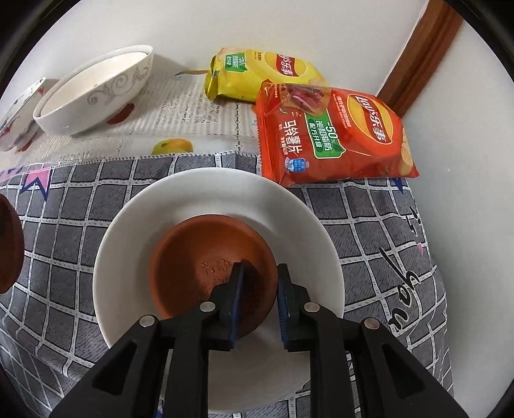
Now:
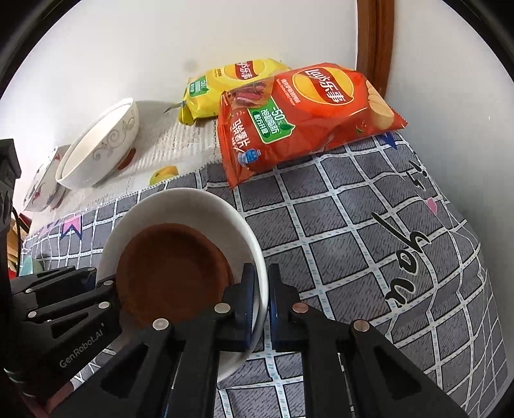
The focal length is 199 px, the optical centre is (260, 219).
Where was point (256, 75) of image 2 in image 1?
[296, 75]
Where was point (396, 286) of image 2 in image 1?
[395, 314]
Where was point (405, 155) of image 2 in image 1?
[407, 201]
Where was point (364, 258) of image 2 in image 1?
[373, 287]
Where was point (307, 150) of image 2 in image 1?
[345, 176]
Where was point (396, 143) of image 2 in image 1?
[403, 188]
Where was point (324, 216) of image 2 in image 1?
[344, 242]
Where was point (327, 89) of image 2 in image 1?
[374, 124]
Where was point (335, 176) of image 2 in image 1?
[355, 206]
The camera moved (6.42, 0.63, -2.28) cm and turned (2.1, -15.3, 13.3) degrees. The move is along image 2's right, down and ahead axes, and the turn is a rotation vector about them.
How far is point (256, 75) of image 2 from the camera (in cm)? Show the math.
In image 1: (296, 75)
Lens distortion: too large to triangulate
Depth by eye: about 22.6 cm
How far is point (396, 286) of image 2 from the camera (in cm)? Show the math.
In image 1: (395, 314)
Lens distortion: too large to triangulate
Depth by eye: about 10.8 cm
